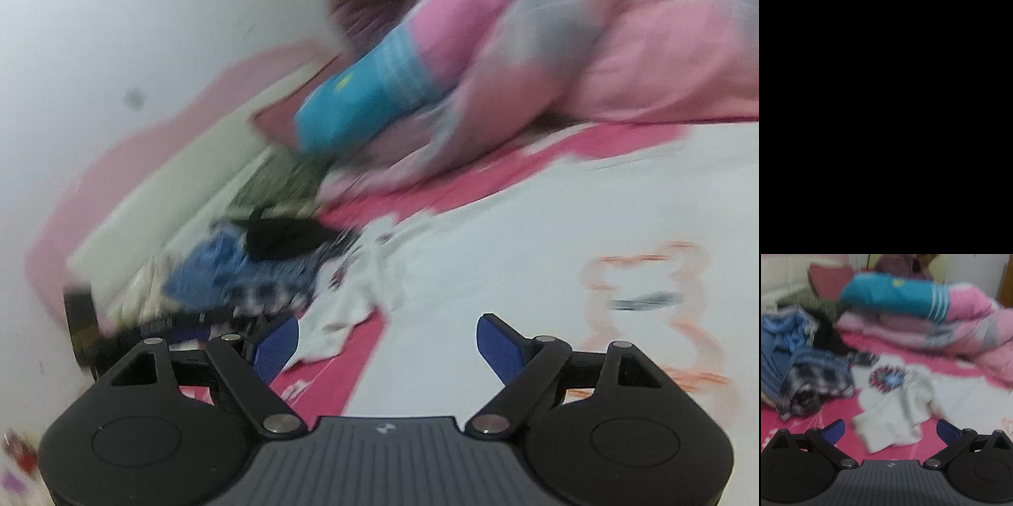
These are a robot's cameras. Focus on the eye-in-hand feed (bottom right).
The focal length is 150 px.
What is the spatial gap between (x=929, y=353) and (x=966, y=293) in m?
0.335

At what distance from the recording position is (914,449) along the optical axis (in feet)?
0.788

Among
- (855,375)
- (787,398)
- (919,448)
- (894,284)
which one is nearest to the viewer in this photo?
(787,398)

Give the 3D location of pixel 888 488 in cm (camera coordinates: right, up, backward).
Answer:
(0.0, -4.0, -4.3)

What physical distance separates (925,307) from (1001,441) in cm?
49.9

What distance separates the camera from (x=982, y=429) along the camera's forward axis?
0.291m

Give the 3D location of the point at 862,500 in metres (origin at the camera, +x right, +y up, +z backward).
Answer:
(-0.009, -0.041, -0.036)

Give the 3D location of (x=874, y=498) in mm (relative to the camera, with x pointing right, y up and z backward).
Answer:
(-5, -41, -38)

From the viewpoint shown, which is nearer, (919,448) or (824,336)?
(919,448)

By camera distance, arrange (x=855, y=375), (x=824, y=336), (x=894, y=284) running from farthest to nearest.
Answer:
(x=894, y=284) > (x=855, y=375) > (x=824, y=336)

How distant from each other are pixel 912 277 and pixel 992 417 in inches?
29.31

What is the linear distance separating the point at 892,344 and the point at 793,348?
1.126ft

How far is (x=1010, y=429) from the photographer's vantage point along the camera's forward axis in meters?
0.299

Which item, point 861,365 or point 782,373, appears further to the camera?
point 861,365

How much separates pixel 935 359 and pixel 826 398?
1.322 ft

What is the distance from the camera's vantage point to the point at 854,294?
485mm

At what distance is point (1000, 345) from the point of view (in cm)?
51.4

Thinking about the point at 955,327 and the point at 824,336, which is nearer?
the point at 824,336

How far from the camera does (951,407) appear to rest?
1.102 feet

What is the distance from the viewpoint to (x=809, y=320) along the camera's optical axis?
0.919 ft

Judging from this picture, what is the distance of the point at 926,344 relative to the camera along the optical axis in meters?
0.487

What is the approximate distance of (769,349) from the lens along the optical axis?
238 millimetres

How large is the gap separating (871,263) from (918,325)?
1.584 m
